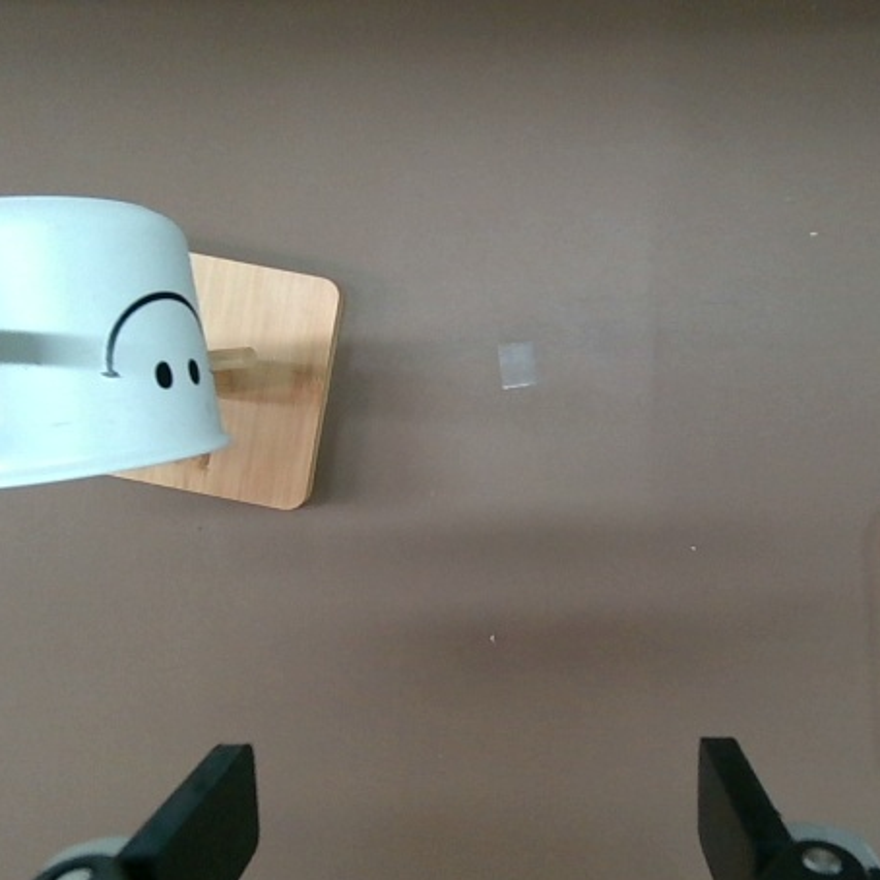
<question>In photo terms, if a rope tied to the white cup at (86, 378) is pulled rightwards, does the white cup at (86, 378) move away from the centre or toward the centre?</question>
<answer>toward the centre</answer>
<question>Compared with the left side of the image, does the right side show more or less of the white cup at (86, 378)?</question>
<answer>less</answer>
